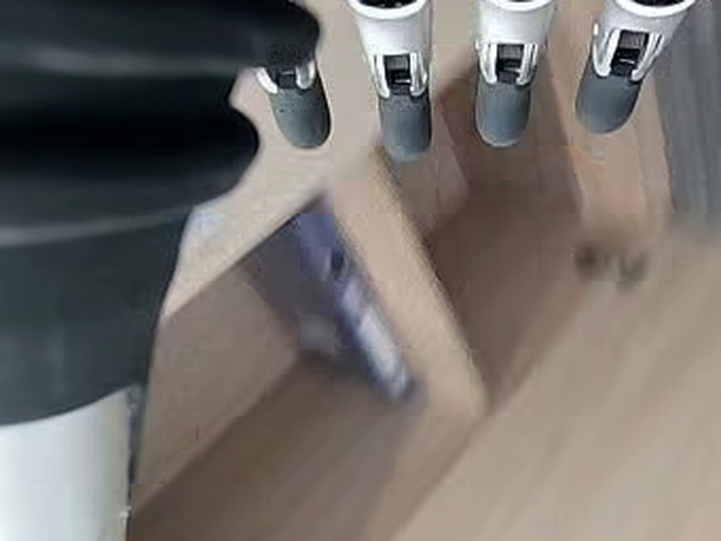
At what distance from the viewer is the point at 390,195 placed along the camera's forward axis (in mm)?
602

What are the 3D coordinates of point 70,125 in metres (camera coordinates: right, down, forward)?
(-0.030, -0.015, 0.069)

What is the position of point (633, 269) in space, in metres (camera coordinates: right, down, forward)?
(0.371, -0.001, 0.906)

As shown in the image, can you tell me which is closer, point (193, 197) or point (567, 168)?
point (193, 197)

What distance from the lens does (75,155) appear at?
0.070 m

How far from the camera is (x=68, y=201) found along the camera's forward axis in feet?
0.234

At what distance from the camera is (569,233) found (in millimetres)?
962

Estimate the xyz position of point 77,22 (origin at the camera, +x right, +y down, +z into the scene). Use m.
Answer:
(-0.027, -0.023, 0.064)

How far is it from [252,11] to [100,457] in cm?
7.0

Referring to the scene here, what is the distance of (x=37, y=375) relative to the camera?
8.6 centimetres

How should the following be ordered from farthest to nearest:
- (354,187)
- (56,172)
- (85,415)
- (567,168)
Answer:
1. (567,168)
2. (354,187)
3. (85,415)
4. (56,172)

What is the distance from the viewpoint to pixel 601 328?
853mm

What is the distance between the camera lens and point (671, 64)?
83.6 cm

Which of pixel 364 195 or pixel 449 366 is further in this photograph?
pixel 449 366

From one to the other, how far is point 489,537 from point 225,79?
0.707 meters

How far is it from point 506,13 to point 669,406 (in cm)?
72.7

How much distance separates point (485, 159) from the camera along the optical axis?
42.29 inches

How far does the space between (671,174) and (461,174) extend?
0.314 metres

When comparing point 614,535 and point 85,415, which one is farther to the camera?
point 614,535

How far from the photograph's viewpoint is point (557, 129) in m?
0.941

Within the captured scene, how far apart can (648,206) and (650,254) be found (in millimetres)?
75

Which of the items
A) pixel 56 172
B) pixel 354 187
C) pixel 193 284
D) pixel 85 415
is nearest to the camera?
pixel 56 172

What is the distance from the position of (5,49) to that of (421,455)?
29.84 inches
